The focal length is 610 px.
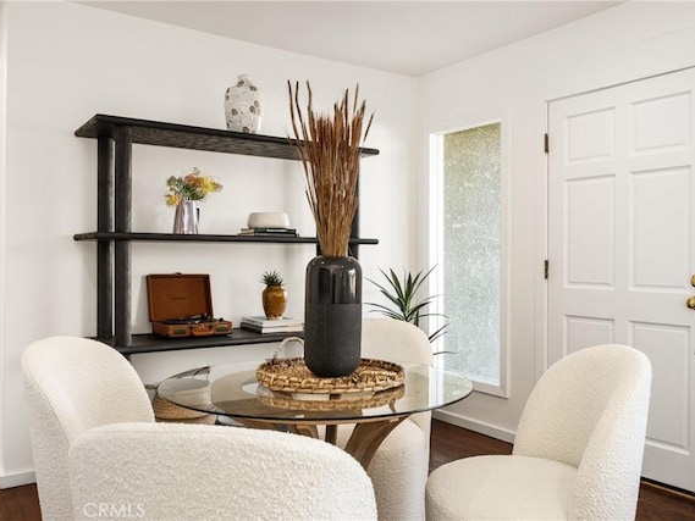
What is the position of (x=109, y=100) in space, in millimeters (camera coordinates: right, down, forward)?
(-1272, -855, 3263)

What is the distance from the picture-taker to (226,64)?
3654 mm

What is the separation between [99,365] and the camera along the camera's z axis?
1842mm

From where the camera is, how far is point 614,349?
180cm

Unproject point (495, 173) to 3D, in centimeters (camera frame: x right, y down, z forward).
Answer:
(97, -57, 399)

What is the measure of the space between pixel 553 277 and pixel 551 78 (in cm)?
115

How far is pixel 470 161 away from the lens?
417 cm

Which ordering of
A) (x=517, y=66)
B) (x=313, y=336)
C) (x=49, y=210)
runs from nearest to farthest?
(x=313, y=336) → (x=49, y=210) → (x=517, y=66)

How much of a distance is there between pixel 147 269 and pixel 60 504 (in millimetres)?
2014

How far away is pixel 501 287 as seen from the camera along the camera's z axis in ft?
12.6

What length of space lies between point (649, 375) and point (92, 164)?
2.80 metres

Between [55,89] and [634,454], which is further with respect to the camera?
[55,89]

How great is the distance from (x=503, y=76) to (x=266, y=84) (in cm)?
149

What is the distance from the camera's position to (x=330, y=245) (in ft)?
5.64

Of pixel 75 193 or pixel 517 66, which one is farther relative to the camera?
pixel 517 66

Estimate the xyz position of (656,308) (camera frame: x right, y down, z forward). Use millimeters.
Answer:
(1534, 236, 3013)

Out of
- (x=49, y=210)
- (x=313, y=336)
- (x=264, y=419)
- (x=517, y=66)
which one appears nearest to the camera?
(x=264, y=419)

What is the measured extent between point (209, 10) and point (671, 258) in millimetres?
2677

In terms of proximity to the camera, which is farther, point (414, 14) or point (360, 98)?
point (360, 98)

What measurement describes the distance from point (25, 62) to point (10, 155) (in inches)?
18.4

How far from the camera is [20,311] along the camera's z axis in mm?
3012

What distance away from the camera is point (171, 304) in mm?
3407

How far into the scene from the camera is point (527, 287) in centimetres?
368
